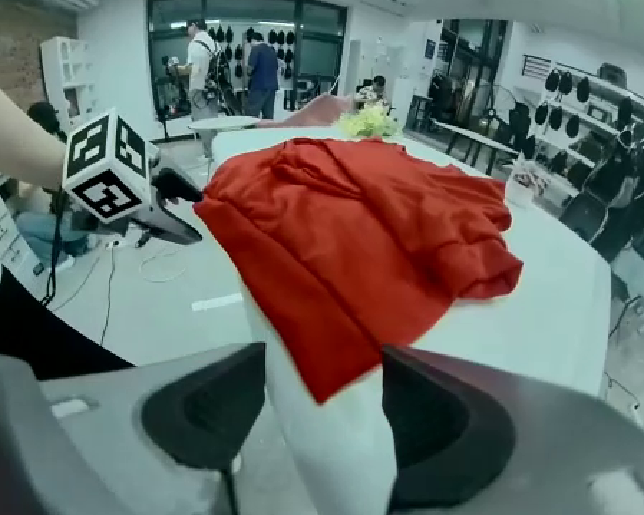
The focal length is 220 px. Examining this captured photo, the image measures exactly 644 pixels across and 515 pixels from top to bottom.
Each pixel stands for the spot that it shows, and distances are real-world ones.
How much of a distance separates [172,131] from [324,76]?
3.08 m

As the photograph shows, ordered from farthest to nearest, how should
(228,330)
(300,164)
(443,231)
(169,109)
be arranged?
(169,109) > (228,330) > (300,164) > (443,231)

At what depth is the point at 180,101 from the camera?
2.81 meters

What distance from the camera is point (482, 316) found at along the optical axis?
0.578 feet

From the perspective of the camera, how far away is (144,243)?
48.46 inches

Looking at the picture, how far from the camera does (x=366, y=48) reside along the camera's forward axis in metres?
2.80

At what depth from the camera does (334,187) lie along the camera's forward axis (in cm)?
26.5

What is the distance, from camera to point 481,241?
208 mm

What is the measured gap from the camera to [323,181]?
0.27m

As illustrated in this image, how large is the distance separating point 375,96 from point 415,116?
1990 millimetres

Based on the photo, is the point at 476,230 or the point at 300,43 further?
the point at 300,43

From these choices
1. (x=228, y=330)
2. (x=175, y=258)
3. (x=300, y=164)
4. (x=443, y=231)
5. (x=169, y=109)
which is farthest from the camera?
(x=169, y=109)

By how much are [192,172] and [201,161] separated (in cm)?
35.5

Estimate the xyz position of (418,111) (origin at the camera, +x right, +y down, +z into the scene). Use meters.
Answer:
(2.334, -3.482, 4.314)

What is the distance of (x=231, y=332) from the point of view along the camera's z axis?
939mm

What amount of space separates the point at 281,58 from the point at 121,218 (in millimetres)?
4603

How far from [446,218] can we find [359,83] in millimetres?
4333

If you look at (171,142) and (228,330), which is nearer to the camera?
(228,330)

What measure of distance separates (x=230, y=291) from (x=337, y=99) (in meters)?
1.52

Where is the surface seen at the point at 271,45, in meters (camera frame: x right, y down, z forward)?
(-0.897, -3.764, 2.803)

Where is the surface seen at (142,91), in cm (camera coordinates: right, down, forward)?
(-296.6, -267.7, 234.5)

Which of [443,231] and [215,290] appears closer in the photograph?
[443,231]

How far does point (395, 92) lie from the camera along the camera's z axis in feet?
11.56
